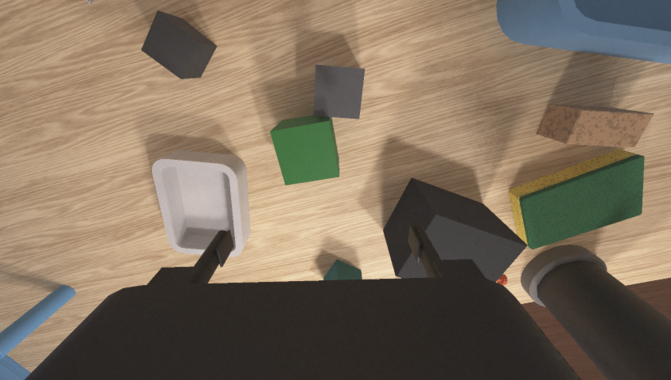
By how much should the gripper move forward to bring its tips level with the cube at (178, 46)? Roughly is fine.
11 centimetres
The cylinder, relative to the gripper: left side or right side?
Left
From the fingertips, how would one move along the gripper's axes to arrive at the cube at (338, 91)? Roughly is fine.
Right by 1 centimetre / up by 7 centimetres / forward by 10 centimetres
